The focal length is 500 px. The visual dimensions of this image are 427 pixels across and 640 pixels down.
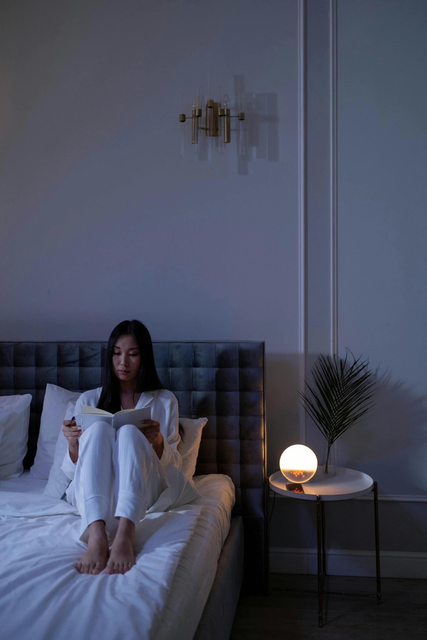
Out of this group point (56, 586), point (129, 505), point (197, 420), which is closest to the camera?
point (56, 586)

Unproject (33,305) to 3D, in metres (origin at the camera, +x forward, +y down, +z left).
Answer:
(2.89, -0.09, 1.04)

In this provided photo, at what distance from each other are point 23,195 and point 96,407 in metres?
1.42

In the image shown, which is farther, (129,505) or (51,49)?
(51,49)

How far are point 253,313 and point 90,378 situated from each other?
3.07 feet

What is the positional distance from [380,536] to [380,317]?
1148 millimetres

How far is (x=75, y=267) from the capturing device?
9.38ft

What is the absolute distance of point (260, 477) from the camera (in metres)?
2.46

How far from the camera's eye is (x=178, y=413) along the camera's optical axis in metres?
2.53

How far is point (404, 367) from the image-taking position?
8.63 feet

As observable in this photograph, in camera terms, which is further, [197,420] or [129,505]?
[197,420]

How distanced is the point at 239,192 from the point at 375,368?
3.91ft

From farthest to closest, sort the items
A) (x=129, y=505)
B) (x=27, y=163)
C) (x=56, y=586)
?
(x=27, y=163) > (x=129, y=505) > (x=56, y=586)

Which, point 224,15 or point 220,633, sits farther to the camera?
point 224,15

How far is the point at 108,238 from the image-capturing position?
2.83 metres

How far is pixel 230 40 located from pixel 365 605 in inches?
115

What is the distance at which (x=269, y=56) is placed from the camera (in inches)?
106

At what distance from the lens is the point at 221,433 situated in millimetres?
2514

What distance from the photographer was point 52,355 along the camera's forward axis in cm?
266

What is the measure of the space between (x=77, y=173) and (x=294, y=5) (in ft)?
4.90

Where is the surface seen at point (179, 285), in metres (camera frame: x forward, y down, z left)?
(2.77, -0.19, 0.19)

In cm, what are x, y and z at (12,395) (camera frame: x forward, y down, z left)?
(265, 40, 107)

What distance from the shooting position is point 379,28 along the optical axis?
2.64m
